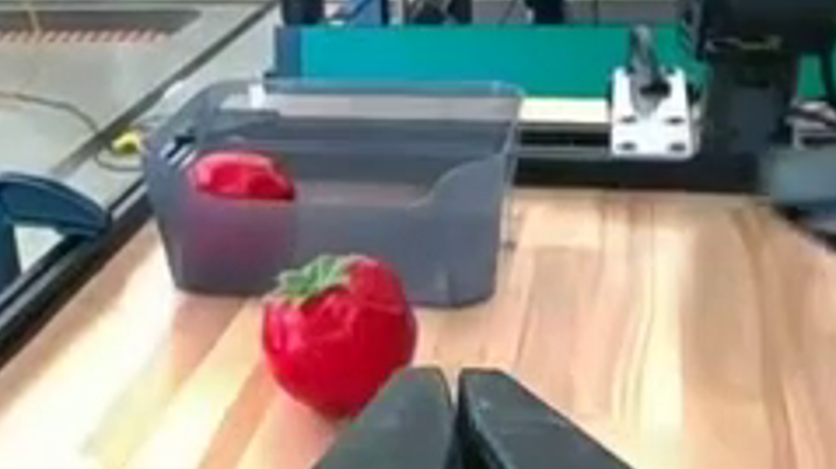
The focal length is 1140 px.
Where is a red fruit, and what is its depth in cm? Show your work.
Location: (337, 309)
Opposite edges: (279, 385), (391, 273)
Size in the image = √((391 − 279)² + (385 − 273)²) = 158 px
Real size ≈ 6.7 cm
Distance from the camera = focal length × real size / size in the image = 1140 × 6.7 / 158 = 48.3 cm
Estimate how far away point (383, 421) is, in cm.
9.0
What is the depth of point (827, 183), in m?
0.333
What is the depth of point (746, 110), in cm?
68.8
